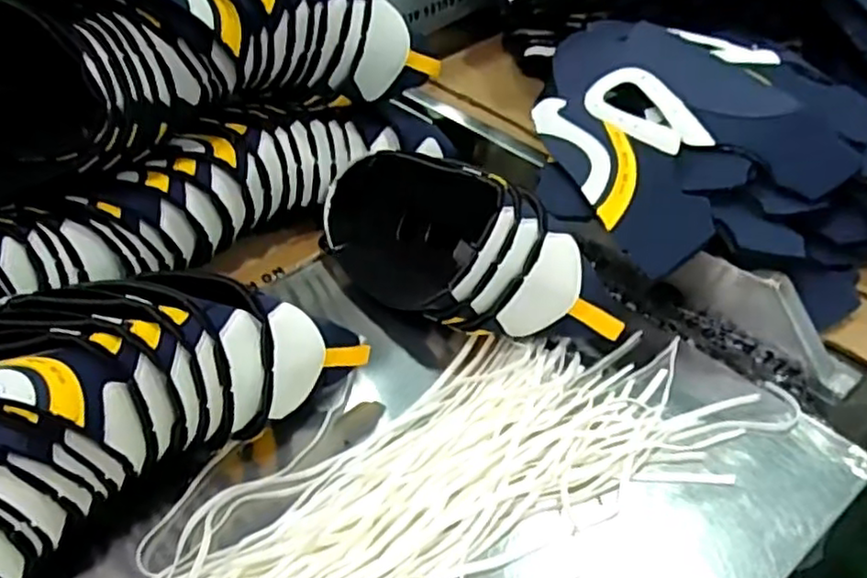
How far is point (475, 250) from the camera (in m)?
0.565
